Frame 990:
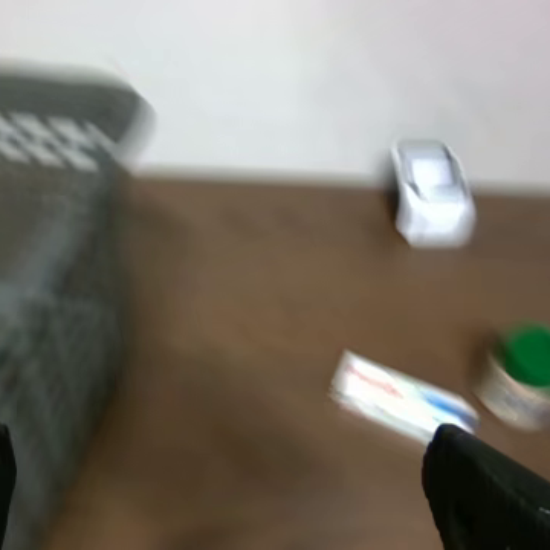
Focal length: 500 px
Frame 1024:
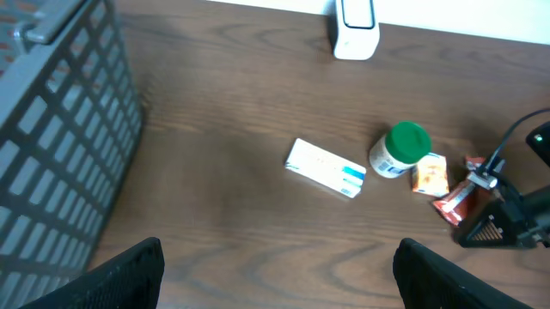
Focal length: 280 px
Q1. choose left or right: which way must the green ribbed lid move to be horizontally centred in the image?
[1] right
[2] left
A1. [2]

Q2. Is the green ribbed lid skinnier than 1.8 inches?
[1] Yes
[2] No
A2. [2]

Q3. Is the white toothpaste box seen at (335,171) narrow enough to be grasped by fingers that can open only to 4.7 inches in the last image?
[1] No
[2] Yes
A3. [2]

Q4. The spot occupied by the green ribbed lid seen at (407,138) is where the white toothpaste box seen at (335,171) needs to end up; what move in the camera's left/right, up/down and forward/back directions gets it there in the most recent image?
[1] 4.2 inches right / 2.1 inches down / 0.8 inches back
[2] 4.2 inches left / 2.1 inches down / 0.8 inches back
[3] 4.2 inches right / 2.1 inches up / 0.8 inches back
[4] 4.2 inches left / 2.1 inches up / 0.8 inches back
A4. [3]

